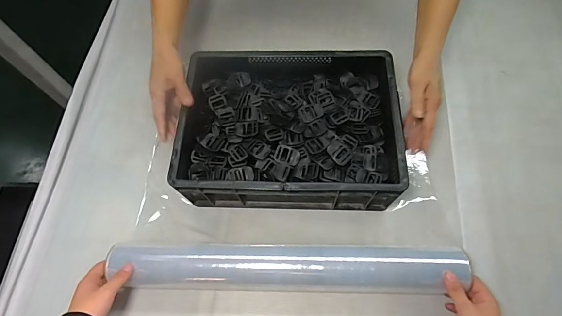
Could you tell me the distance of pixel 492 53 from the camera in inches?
27.19

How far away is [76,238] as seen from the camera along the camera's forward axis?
1.884 ft

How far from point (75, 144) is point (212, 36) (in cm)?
35.1

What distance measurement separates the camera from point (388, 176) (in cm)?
50.8

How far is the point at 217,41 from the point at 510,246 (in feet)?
2.171

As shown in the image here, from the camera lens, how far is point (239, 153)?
523 mm

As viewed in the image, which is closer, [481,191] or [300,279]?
[300,279]

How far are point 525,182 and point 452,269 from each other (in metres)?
0.240

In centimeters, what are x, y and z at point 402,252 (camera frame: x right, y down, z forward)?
(17.0, 13.3, 47.2)

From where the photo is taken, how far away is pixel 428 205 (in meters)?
0.553

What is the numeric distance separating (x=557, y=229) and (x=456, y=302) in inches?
9.87

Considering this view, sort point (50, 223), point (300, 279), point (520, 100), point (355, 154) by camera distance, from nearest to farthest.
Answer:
1. point (300, 279)
2. point (355, 154)
3. point (50, 223)
4. point (520, 100)

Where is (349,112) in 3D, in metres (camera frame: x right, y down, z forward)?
(0.111, -0.074, 0.545)

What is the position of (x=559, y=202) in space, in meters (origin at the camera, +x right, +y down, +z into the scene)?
(0.458, 0.073, 0.553)

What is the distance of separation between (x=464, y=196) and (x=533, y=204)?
10.8 centimetres

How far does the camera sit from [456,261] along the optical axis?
0.463 meters

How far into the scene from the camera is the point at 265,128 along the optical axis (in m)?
0.535

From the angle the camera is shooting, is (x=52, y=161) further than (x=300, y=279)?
Yes

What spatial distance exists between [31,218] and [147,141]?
22.7 cm

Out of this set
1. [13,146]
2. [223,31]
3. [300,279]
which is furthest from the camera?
[13,146]

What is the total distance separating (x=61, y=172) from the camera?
1.987 feet

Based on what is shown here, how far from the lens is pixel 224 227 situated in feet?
1.817

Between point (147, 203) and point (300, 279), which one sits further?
point (147, 203)
